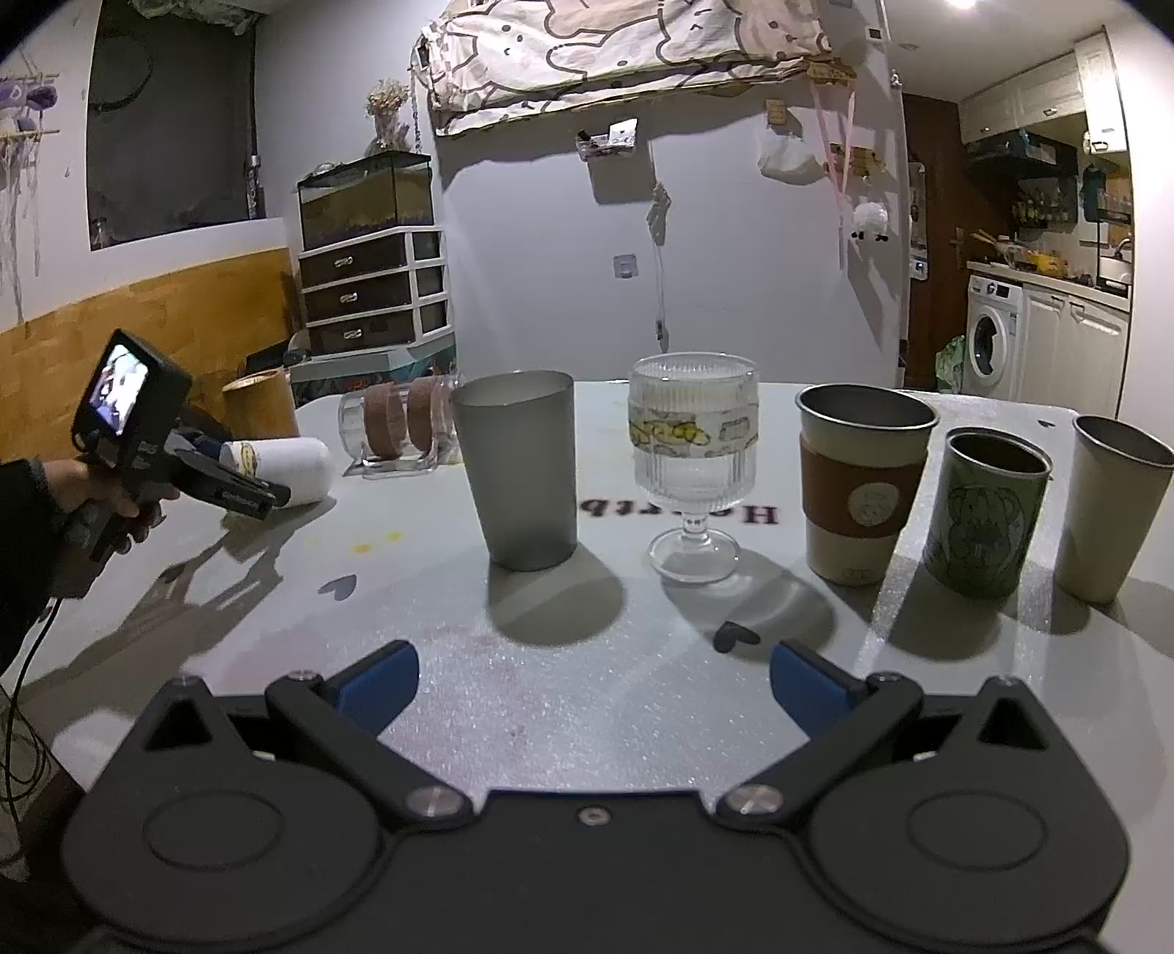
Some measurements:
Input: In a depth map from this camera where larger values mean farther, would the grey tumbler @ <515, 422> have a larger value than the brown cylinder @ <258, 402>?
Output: no
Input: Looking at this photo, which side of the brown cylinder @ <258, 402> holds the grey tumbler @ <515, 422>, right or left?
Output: right
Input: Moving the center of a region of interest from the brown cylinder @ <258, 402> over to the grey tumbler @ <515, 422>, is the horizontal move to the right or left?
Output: right
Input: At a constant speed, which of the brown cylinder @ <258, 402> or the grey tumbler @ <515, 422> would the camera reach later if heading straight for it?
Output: the brown cylinder
